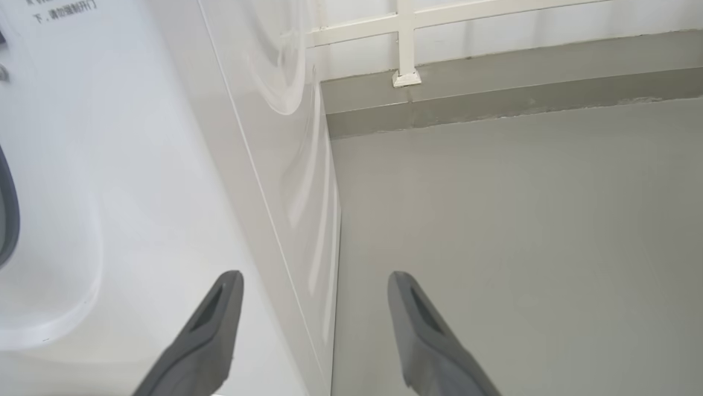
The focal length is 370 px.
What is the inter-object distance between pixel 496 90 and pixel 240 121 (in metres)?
0.775

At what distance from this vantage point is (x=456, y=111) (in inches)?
34.47

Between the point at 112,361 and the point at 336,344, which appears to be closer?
the point at 112,361

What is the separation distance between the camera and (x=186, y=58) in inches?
5.78

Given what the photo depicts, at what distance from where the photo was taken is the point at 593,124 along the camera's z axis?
0.815 m

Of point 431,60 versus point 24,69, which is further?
point 431,60

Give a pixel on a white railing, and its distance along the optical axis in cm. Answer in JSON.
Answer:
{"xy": [401, 22], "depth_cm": 83.8}

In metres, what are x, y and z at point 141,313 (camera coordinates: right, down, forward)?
(-0.150, 0.082, 0.237)

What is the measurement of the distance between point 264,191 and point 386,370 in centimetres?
32.2

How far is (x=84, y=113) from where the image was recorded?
0.474 ft

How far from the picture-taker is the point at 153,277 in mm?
211

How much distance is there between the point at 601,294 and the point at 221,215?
517 mm

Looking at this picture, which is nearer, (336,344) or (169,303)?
(169,303)

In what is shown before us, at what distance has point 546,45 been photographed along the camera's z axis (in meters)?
0.974

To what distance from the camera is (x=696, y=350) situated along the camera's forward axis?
428 mm

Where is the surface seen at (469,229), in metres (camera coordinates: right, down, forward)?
(0.190, 0.053, 0.623)

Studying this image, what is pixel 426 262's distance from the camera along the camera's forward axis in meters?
0.577

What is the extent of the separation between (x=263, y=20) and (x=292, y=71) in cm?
8.3

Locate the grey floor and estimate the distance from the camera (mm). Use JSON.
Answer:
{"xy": [572, 253], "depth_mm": 560}
